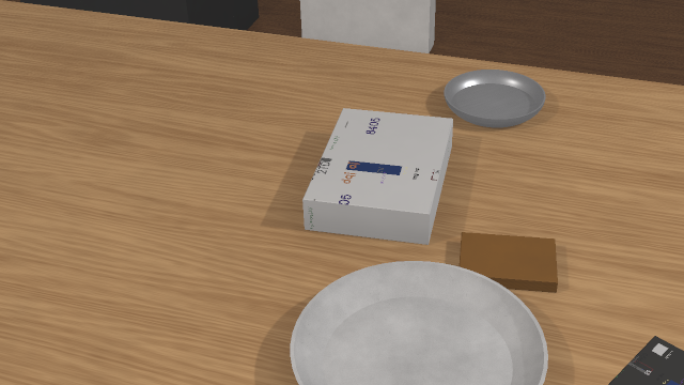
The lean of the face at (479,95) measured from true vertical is 90 deg.
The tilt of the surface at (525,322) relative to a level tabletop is 46 deg.
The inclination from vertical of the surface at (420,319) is 90 deg.
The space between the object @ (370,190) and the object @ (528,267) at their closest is 32 mm.
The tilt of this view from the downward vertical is 54 deg.
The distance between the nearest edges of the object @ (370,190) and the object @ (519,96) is 47 mm.
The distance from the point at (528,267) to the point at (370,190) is 180 mm.
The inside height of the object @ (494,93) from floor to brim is 16 mm.
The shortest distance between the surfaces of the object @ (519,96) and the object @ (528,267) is 214 mm.
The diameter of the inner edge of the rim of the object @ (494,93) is 122 mm.
